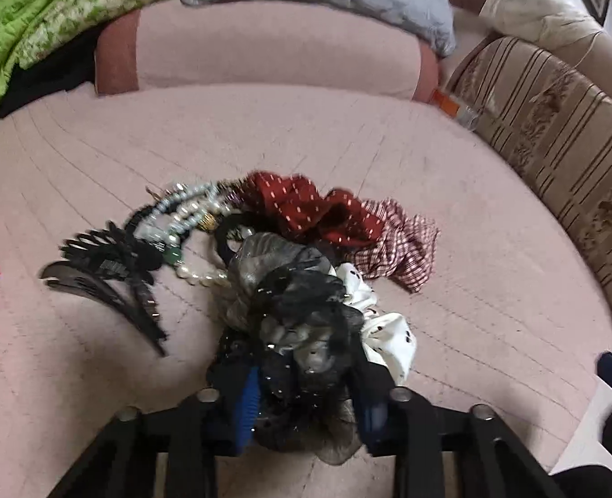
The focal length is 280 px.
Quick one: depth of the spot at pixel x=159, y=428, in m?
0.059 m

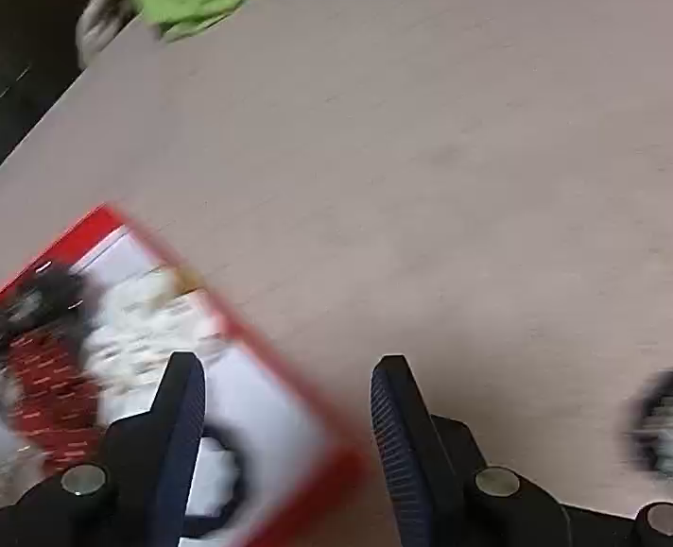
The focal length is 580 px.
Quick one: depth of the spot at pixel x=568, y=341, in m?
0.227 m

